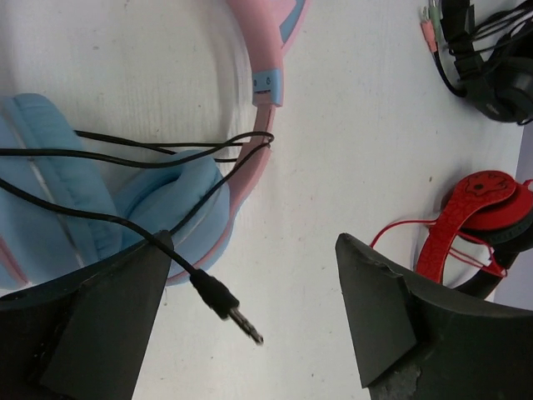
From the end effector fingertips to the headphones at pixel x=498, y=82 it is 34.1cm.
